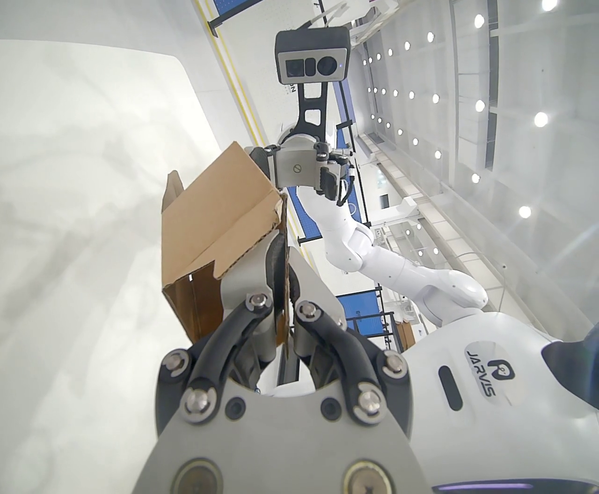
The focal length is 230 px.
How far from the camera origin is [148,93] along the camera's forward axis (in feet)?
1.29

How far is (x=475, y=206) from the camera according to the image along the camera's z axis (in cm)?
468.7

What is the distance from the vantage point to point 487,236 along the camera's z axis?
4469 millimetres

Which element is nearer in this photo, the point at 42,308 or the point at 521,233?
the point at 42,308

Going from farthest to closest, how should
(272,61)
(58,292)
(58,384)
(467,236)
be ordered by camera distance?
1. (467,236)
2. (272,61)
3. (58,292)
4. (58,384)

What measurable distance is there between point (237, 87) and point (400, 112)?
17.843 feet

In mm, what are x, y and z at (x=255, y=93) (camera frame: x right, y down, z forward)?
(-362, -1871, 2601)

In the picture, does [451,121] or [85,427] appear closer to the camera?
[85,427]

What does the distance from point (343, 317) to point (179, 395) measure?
61 mm

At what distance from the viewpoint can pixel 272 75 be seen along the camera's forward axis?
8.109 feet

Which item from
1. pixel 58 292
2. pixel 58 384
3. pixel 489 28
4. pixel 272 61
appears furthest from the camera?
pixel 489 28

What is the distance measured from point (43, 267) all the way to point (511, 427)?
0.58m

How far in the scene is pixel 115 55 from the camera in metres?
0.33

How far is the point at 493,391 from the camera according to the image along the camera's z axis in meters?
0.29

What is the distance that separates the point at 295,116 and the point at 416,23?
467.4 centimetres

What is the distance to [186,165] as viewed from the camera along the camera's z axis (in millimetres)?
469

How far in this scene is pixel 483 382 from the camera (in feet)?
1.01

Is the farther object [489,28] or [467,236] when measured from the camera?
[467,236]

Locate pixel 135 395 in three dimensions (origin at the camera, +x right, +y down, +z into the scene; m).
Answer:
(-0.186, 0.178, 0.264)

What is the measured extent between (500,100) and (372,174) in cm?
317.3

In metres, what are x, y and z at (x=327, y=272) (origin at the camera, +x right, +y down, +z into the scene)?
(0.722, 0.366, 3.941)

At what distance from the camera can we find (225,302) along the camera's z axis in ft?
0.33

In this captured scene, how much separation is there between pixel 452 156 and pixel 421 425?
6.21m
